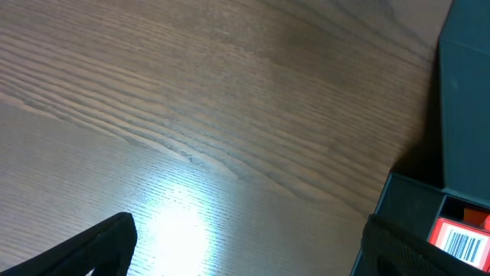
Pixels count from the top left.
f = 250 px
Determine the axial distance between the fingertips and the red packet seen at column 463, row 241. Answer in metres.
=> 0.095 m
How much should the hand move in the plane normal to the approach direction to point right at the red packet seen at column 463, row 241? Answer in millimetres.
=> 204 mm to the right, 116 mm down
